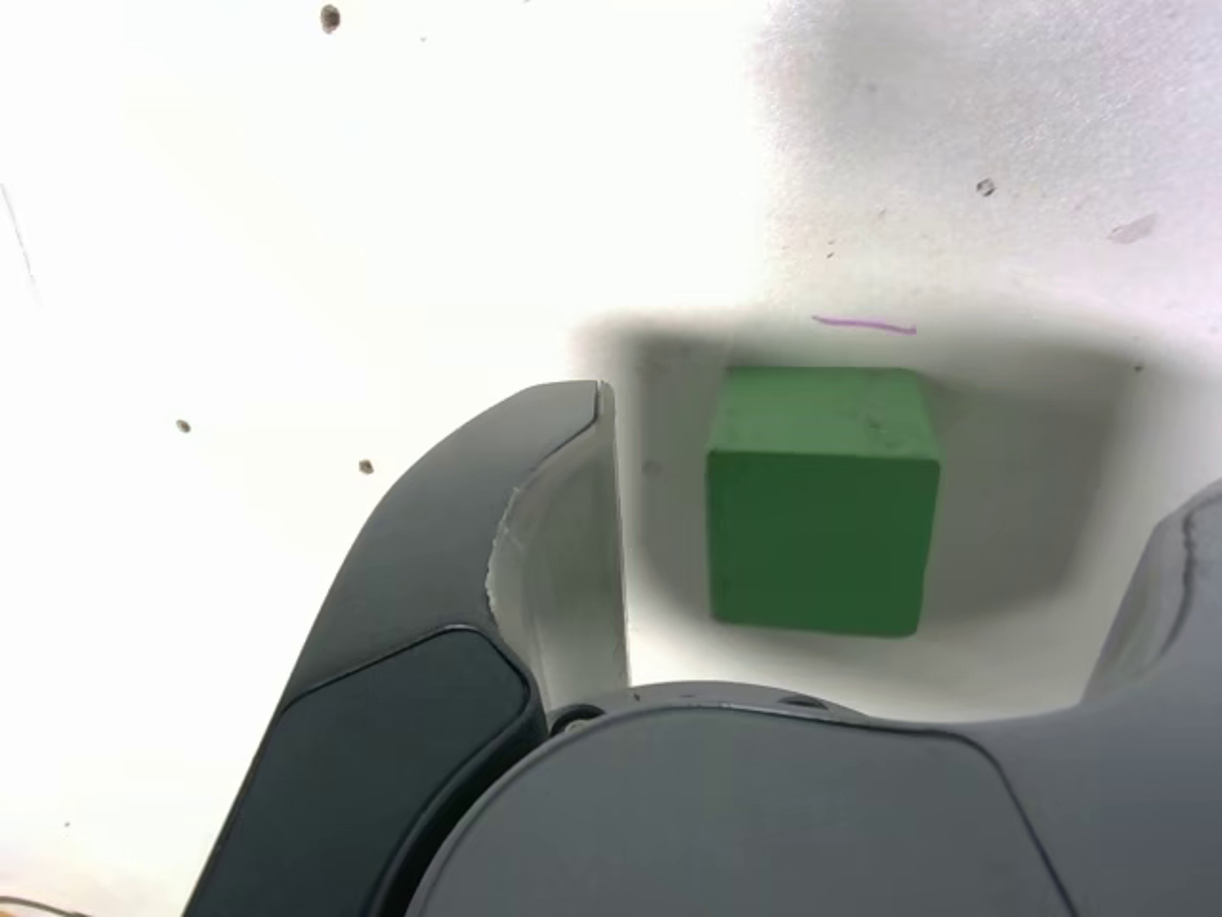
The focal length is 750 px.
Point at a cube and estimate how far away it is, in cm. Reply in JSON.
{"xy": [823, 499], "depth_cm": 13.7}
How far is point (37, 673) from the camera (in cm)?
30.2
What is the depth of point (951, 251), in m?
0.146
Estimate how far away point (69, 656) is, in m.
0.290
